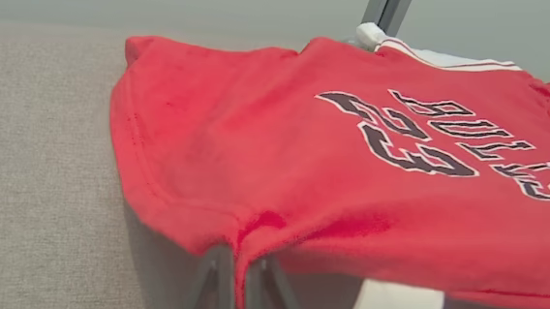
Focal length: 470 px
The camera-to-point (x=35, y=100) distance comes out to 31.2 cm.
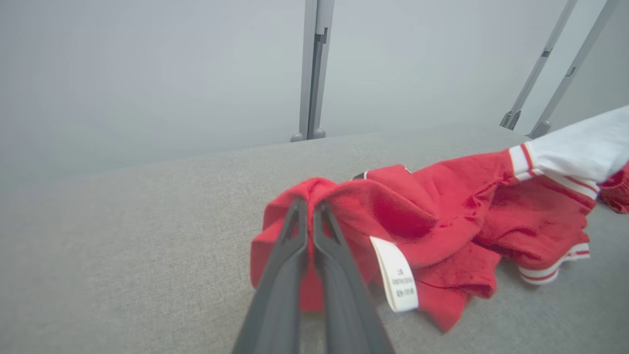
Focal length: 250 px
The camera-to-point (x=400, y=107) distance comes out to 84.8 cm.
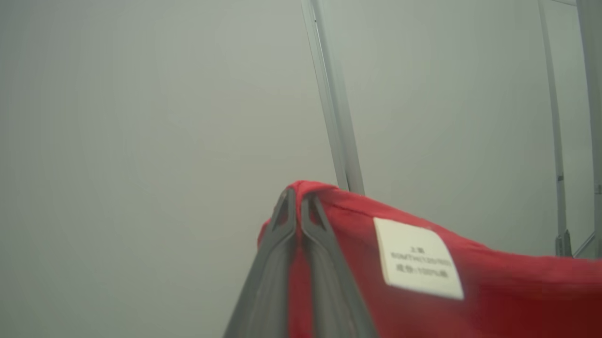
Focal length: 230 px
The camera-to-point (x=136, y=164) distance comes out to 40.1 cm.
